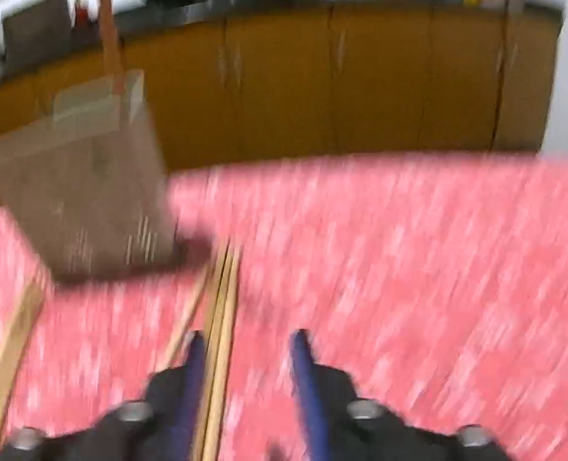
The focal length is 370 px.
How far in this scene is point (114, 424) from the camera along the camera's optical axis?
2.60 inches

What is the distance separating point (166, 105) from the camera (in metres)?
1.293

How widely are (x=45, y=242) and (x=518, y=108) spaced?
1.895 m

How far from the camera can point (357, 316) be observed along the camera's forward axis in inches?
9.71

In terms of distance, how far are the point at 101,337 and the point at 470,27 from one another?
1.630m

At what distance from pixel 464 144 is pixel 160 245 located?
1.651m

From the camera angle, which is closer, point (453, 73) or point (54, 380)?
point (54, 380)

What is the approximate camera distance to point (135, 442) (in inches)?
2.52

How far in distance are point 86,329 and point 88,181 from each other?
116 mm

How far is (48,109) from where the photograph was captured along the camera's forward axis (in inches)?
47.05

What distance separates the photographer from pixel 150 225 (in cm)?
25.9

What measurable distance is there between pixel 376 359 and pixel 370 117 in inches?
53.99

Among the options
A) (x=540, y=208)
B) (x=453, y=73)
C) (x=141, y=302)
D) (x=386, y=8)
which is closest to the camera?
(x=141, y=302)

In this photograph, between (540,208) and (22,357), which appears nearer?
(22,357)

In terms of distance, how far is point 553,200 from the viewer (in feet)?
1.137

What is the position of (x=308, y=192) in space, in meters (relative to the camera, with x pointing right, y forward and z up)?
(0.025, 0.373, 0.039)

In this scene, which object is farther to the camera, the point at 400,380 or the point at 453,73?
the point at 453,73

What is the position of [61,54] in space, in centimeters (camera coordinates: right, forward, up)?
(-81.3, 107.9, 68.4)

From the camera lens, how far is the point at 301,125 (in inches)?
56.20

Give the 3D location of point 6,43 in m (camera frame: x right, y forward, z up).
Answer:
(-1.445, 1.354, 1.051)

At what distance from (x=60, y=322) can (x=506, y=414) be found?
333 mm

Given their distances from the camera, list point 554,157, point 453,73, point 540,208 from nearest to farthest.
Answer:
point 540,208 < point 453,73 < point 554,157

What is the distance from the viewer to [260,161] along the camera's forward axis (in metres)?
1.506
